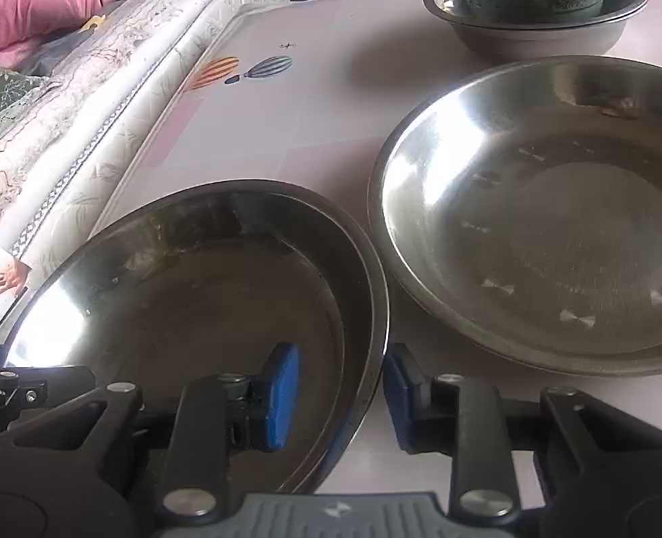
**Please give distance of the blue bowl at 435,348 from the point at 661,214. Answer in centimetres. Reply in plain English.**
There isn't a blue bowl in this view.

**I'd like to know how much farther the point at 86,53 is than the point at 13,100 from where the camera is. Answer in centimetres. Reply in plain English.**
Roughly 6.7 centimetres farther from the camera.

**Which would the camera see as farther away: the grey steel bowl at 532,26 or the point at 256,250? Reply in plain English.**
I think the grey steel bowl at 532,26.

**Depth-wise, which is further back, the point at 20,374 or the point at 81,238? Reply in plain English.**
It would be the point at 81,238.

